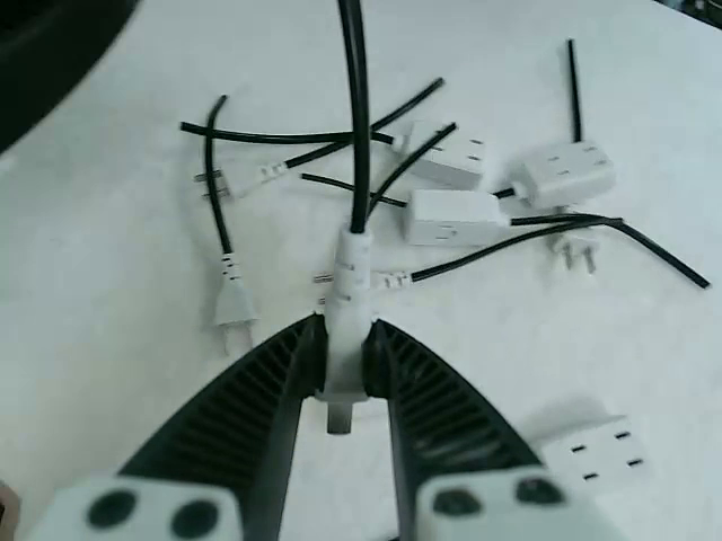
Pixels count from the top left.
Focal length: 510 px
The range from the camera to the point at x=278, y=387 is 11 cm.
The range from the camera to the point at x=557, y=222 is 31 cm.
The range from the camera to the point at x=378, y=512 is 24 cm.
The range from the camera to the point at x=697, y=95 is 36 cm.
The range from the camera to the point at x=176, y=76 is 36 cm.
The range from the camera to the point at x=100, y=309 is 27 cm.
